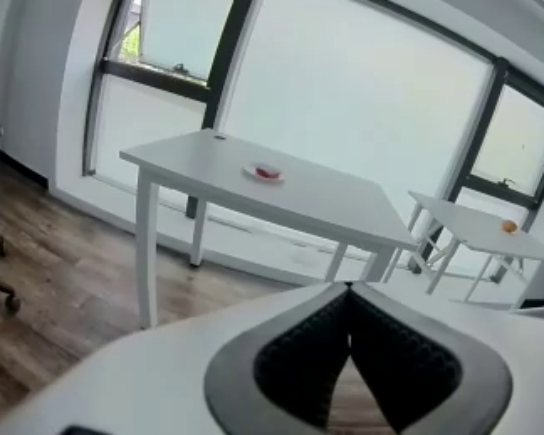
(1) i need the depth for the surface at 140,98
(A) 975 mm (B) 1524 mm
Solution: B
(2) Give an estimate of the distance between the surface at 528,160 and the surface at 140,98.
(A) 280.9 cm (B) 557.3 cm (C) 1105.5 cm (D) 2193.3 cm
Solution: A
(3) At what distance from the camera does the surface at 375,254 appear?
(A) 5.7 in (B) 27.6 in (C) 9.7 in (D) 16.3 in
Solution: B
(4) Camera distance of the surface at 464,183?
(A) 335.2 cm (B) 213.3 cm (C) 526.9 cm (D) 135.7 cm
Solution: D
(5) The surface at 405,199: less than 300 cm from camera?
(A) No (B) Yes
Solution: B
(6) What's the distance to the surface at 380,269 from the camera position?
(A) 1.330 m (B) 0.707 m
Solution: B
